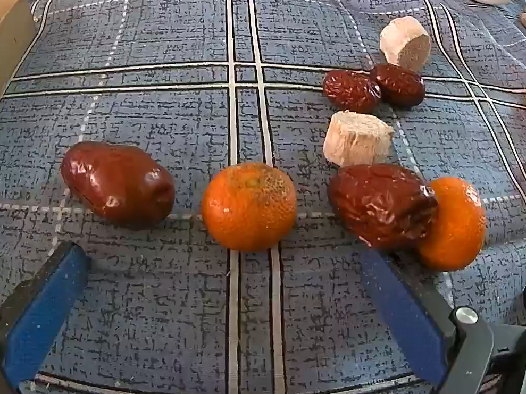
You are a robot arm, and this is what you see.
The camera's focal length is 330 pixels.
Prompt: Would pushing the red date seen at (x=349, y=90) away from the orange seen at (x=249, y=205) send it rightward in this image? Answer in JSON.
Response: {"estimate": "yes"}

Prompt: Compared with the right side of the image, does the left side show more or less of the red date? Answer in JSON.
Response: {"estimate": "less"}

